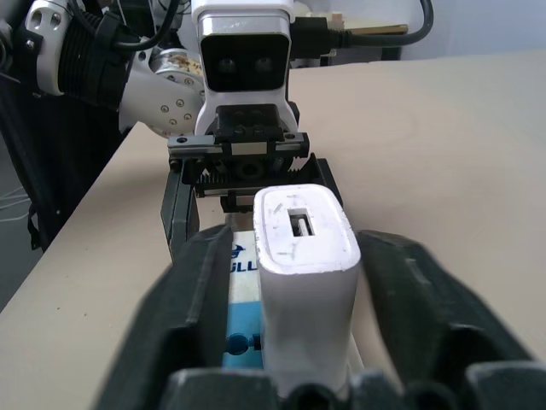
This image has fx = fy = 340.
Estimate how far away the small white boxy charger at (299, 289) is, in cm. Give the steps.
True size ≈ 2.4 cm
Endpoints: (260, 292), (356, 286)
Size in pixels = √((356 - 260)² + (292 - 286)²) = 96 px
Depth = focal length × true size / size in pixels = 340 × 2.4 / 96 = 8.5 cm
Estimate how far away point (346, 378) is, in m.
0.102
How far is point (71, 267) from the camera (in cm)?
21.9
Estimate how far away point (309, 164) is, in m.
0.185
